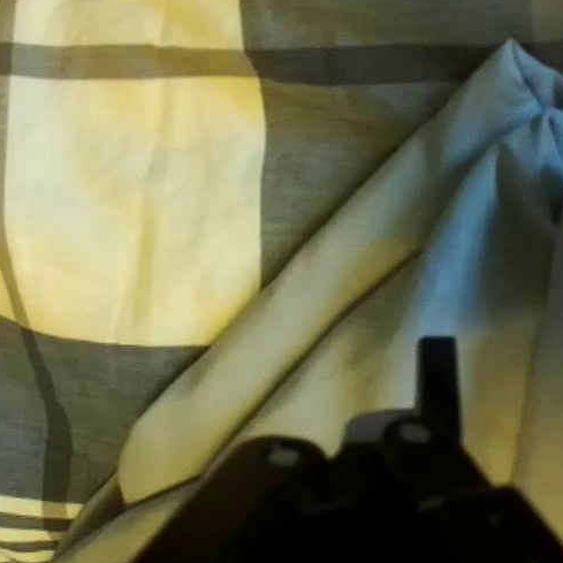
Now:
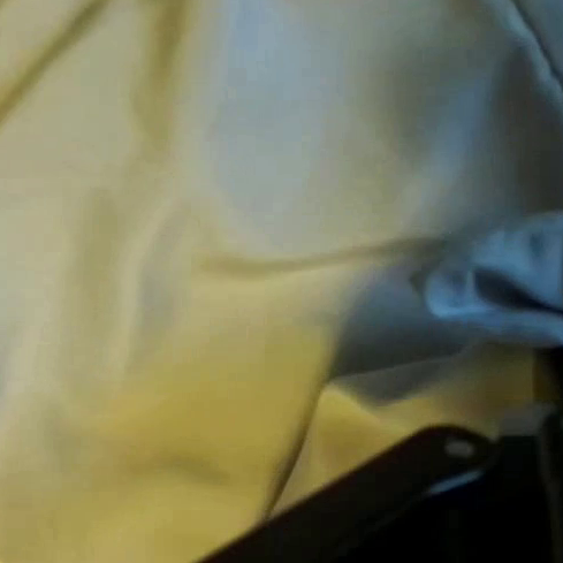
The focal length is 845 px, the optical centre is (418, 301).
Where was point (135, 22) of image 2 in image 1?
[331, 389]
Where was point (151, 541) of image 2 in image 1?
out of view
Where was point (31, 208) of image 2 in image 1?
hidden
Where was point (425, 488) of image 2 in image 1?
on the gripper
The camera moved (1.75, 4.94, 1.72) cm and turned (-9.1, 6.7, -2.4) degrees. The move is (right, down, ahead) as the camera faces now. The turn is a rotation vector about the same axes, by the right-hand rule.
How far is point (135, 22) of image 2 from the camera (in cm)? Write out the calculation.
In image 1: (331, 389)
Lens distortion: small
With the camera's turn undone = (331, 389) rotated by (9.1, -6.7, 2.4) degrees = (229, 249)
Shift in y = 249 - 22 = 227 px
Pixels from centre = 249 - 301 = -52 px
Depth = (focal length * move down - pixels from centre * move ahead) / shift = (845 * 4.94 - (-52) * 1.72) / 227 = (4174.3 - (-89.44)) / 227 = 4263.74 / 227 = 18.8 cm
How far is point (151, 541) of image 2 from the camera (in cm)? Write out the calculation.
In image 1: out of view, so can't triangulate
Depth ~ 23.6 cm
